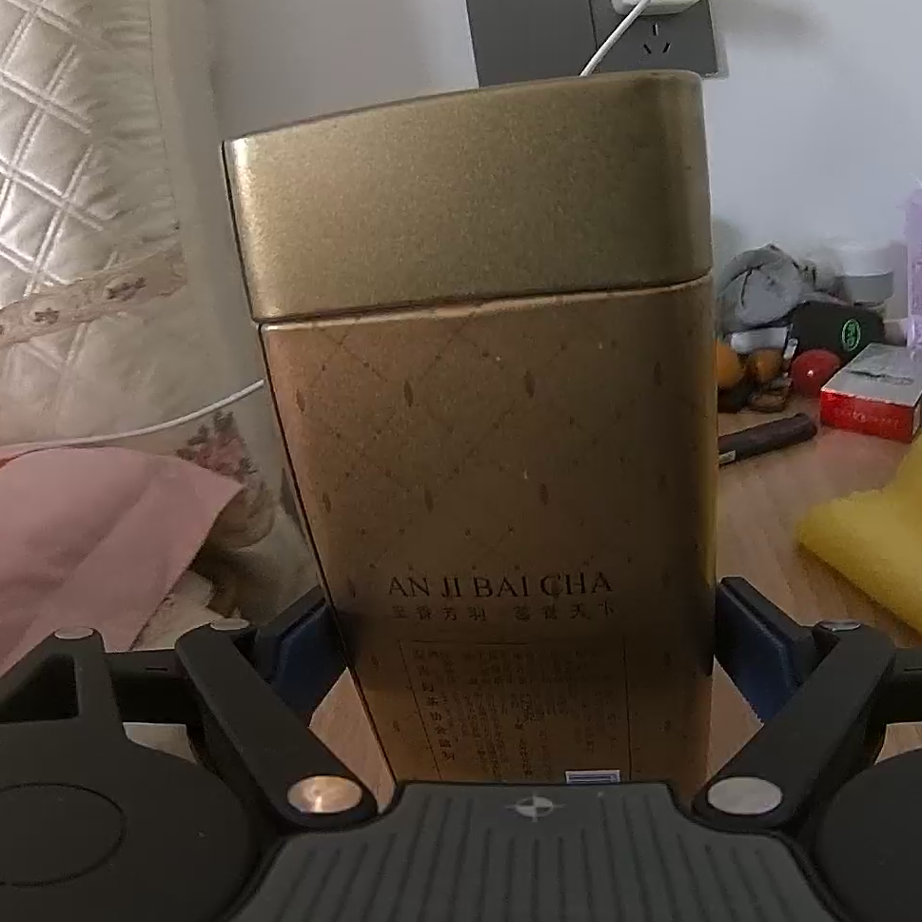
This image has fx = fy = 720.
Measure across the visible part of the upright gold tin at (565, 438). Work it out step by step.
True size ≈ 6.5 cm
Edges: (290, 460), (716, 427)
Size in pixels = sqrt((716 - 290)^2 + (460 - 427)^2) = 427 px
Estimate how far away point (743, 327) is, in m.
0.465
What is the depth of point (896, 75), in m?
0.453
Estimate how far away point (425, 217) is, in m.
0.091
